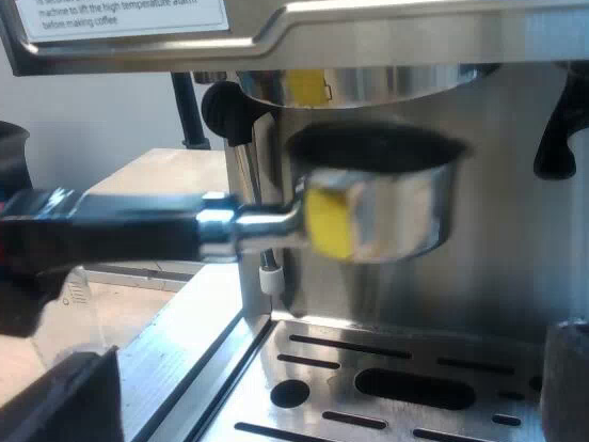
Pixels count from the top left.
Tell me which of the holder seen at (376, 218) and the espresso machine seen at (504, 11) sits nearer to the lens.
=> espresso machine
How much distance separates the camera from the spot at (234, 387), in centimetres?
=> 32.0
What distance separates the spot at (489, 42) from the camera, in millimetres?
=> 153
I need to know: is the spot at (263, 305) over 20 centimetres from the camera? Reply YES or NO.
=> YES.
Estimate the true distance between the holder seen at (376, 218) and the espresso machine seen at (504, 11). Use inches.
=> 3.1
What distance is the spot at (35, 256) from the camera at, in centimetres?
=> 23.3
